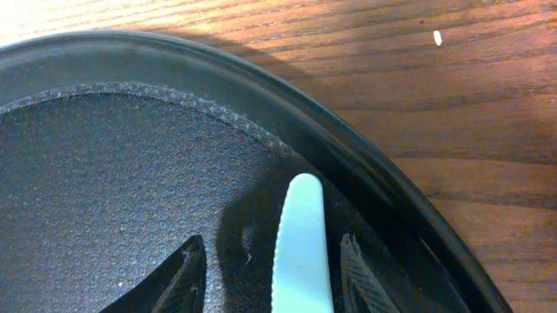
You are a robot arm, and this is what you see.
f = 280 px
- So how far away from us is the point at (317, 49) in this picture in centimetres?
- 12.2 cm from the camera.
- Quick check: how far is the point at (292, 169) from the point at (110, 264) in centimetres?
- Roughly 8.9 cm in a straight line.
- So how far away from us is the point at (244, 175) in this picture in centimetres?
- I'd estimate 11.0 cm.
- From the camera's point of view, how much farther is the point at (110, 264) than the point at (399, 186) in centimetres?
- 3.4 cm.
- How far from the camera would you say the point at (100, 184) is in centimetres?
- It's about 12.6 cm away.
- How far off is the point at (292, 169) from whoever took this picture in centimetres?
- 10.4 cm, roughly.
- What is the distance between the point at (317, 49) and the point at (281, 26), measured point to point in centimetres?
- It's about 2.1 cm.
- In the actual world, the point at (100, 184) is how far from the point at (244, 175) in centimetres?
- 6.8 cm
